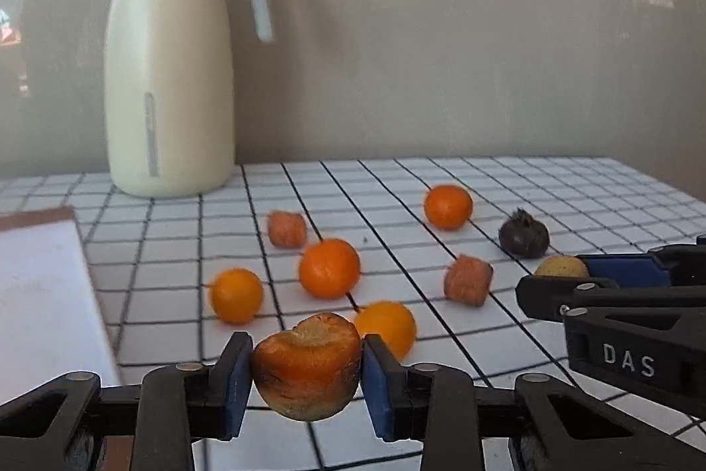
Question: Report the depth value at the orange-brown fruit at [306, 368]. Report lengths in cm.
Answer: Roughly 13.2 centimetres from the viewpoint.

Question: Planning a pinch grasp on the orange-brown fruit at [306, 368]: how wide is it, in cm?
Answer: Somewhere near 3.2 centimetres.

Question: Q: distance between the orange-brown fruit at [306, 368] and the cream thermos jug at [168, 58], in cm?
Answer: ~38.2 centimetres

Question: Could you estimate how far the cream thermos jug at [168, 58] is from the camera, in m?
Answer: Depth: 0.435 metres.

